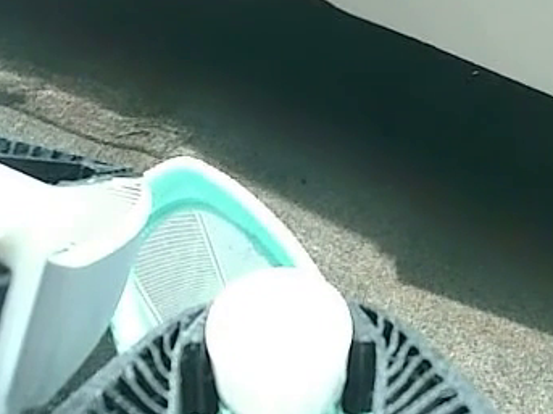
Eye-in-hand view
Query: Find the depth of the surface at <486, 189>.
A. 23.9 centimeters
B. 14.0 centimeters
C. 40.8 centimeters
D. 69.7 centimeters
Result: C. 40.8 centimeters
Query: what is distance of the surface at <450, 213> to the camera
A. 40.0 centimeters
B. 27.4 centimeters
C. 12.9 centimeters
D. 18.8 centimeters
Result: A. 40.0 centimeters
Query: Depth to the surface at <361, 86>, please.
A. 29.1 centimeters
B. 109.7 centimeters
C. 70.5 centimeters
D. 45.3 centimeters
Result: D. 45.3 centimeters
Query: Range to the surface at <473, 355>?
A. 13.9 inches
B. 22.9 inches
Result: A. 13.9 inches
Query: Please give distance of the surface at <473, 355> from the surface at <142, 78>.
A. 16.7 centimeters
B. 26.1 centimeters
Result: B. 26.1 centimeters
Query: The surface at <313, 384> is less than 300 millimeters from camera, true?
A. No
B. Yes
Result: B. Yes
